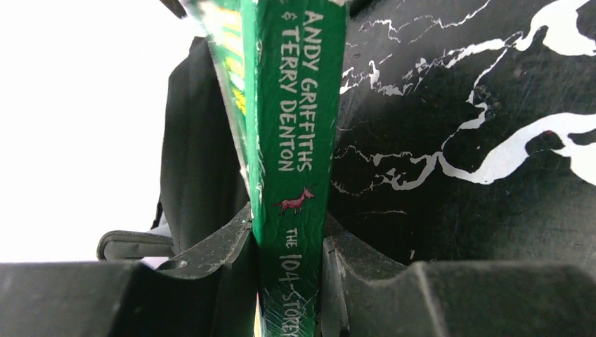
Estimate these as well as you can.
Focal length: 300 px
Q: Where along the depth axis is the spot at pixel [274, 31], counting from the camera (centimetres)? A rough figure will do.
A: 7 centimetres
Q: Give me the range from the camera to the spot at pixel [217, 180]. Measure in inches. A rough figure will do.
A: 10 inches
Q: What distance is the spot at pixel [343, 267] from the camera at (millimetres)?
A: 72 millimetres
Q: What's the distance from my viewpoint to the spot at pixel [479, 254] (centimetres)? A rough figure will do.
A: 11 centimetres
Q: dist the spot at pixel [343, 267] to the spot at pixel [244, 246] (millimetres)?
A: 30 millimetres
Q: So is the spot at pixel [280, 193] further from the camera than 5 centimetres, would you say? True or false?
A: True
